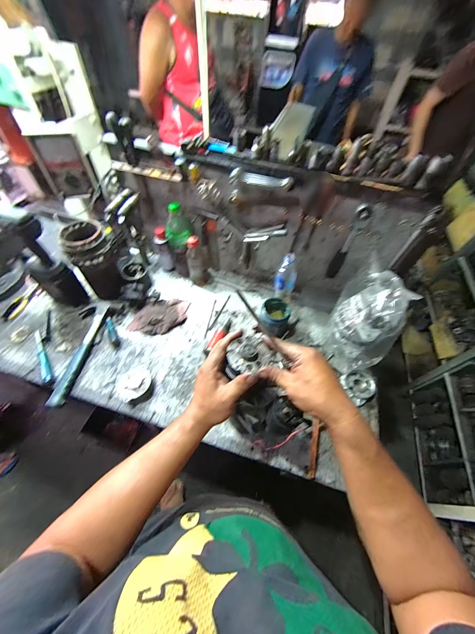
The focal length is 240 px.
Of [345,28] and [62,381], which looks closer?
[62,381]

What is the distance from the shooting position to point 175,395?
0.658 meters

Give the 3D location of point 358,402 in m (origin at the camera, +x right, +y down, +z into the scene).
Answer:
(0.332, 0.234, 0.653)

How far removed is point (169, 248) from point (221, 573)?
827 millimetres

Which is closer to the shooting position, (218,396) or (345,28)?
(218,396)

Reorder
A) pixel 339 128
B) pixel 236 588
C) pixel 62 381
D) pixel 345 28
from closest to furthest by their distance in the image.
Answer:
pixel 236 588 → pixel 62 381 → pixel 345 28 → pixel 339 128

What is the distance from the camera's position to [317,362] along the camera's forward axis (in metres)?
0.342

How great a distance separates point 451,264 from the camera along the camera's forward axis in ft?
4.773

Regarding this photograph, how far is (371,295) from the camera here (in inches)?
24.12

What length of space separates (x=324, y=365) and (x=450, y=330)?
145.8cm

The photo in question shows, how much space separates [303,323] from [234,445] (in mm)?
443

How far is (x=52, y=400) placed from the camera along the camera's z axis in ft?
2.028

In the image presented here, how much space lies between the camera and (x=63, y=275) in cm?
74.2

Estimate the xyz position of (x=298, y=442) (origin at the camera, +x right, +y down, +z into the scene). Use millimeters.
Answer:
(157, 320, 609)

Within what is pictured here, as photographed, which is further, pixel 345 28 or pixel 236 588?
pixel 345 28

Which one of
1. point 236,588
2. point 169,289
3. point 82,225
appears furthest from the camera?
point 169,289

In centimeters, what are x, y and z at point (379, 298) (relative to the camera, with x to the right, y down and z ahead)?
(35.2, -4.6, 59.2)

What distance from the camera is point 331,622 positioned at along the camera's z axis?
0.212 metres

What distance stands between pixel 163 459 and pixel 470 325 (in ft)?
5.249

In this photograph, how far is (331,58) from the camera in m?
1.487

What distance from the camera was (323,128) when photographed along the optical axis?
5.457 feet

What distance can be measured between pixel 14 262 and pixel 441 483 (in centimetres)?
208.9

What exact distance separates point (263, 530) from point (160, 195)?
84.7cm
